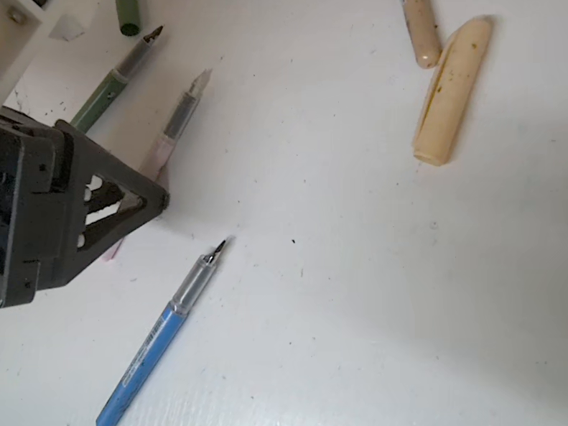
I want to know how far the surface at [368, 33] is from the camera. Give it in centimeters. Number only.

23.4

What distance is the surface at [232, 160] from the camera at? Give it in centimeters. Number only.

26.4

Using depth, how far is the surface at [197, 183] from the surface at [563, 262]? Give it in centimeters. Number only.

18.3

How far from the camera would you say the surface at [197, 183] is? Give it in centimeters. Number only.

27.4

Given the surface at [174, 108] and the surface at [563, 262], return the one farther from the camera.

surface at [174, 108]

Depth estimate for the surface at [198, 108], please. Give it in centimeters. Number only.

28.4

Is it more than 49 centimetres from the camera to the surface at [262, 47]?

No

